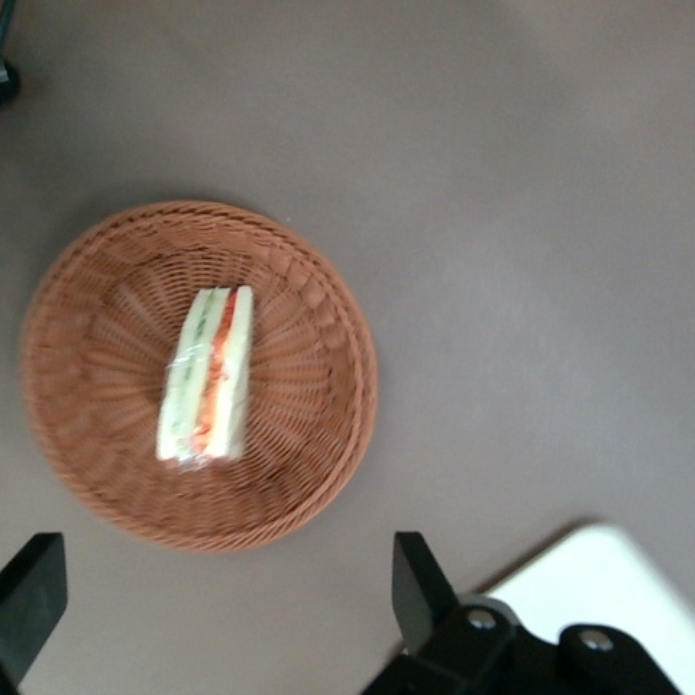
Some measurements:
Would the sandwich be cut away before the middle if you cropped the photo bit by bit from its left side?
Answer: Yes
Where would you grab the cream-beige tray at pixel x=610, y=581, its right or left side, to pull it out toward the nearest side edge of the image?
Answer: Right
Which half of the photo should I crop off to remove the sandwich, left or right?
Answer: Left
